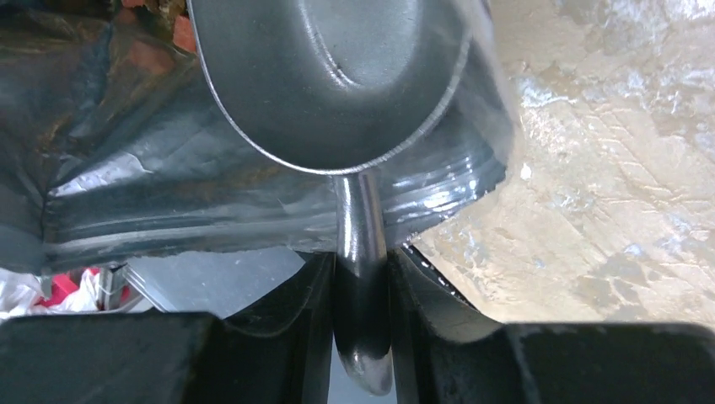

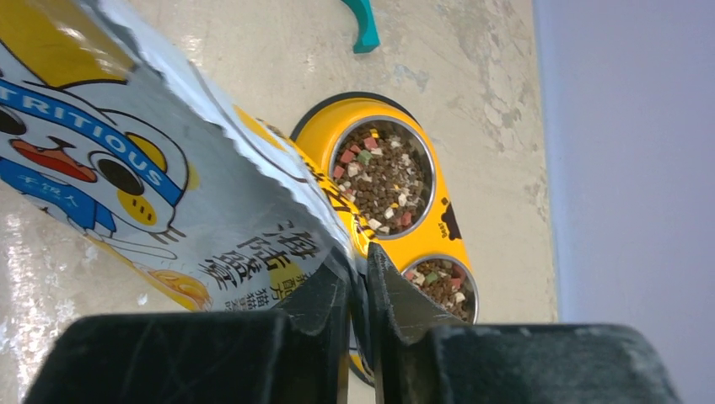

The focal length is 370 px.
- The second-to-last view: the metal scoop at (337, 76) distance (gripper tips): 7.5 cm
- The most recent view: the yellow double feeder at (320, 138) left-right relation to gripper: left
